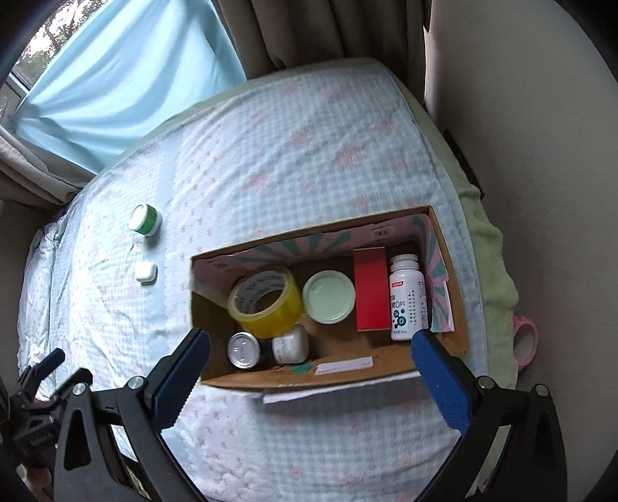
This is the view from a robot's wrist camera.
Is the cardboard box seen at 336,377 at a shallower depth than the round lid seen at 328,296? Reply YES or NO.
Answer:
YES.
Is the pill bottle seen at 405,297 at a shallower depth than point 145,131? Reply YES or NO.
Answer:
YES.
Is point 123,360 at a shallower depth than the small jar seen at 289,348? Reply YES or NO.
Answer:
NO.
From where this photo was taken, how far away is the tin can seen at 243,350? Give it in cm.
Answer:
30.3 cm.
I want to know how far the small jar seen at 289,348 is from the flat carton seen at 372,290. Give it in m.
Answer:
Roughly 0.124 m.
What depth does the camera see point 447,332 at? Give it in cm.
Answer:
Roughly 22.8 cm from the viewpoint.
